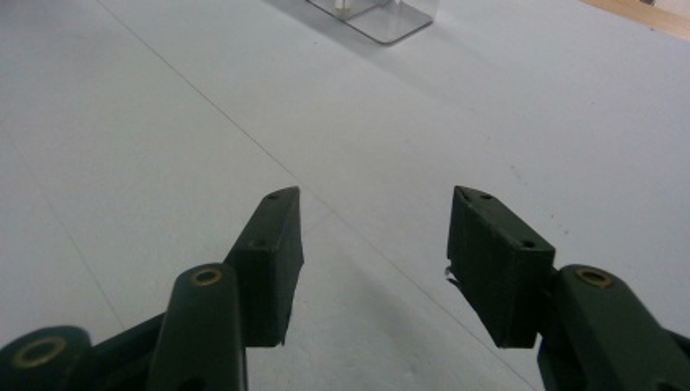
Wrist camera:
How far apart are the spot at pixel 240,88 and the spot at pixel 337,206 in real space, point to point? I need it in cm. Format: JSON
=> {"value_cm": 10.3}
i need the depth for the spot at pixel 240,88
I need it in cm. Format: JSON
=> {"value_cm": 21.4}
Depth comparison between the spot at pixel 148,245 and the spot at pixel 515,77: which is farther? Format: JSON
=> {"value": "spot at pixel 515,77"}
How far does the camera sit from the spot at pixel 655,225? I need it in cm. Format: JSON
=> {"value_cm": 16.9}
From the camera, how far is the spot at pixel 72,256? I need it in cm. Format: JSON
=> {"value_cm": 14.8}
